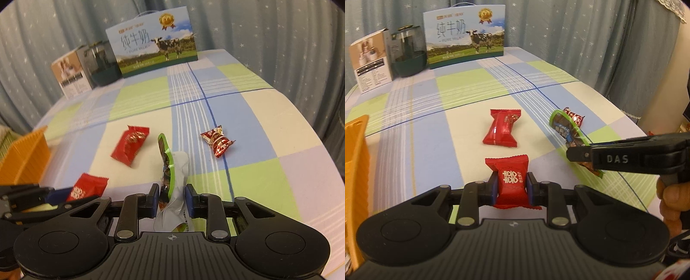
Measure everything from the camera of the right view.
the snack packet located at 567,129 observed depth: 8.4 inches.
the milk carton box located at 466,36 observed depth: 17.3 inches.
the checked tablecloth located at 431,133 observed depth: 9.9 inches.
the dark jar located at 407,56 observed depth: 14.8 inches.
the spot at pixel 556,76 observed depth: 17.3 inches.
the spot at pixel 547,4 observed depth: 24.0 inches.
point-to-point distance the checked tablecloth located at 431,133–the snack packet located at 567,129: 8.6 inches.
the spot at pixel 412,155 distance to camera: 8.5 inches.
